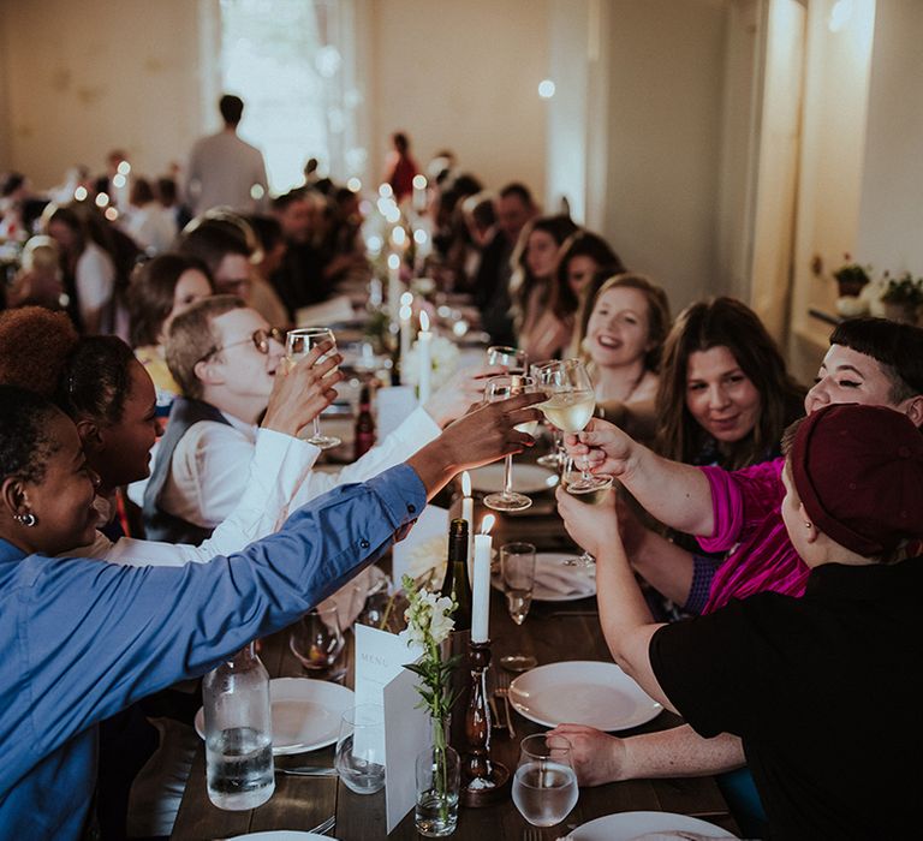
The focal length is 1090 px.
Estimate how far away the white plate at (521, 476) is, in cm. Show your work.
Opposite edges: (470, 477), (558, 479)
Actual span ≈ 25.1 cm
Apparent span = √((558 - 470)² + (479 - 477)²) = 88 px
Distance = focal length · actual span / apparent span = 1090 · 25.1 / 88 = 310.9 cm
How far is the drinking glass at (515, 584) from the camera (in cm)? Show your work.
Opposite edges: (517, 542), (517, 625)
Actual span ≈ 16.1 cm
Apparent span = 625 - 542 = 83 px
Distance = focal length · actual span / apparent span = 1090 · 16.1 / 83 = 211.4 cm
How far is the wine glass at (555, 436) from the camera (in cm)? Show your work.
Opposite edges: (552, 359), (558, 473)
Actual span ≈ 21.5 cm
Apparent span = √((558 - 552)² + (473 - 359)²) = 114 px
Distance = focal length · actual span / apparent span = 1090 · 21.5 / 114 = 205.6 cm
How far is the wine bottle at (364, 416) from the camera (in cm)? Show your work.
Opposite edges: (364, 383), (364, 453)
Actual span ≈ 21.1 cm
Apparent span = 453 - 383 = 70 px
Distance = focal length · actual span / apparent span = 1090 · 21.1 / 70 = 328.6 cm
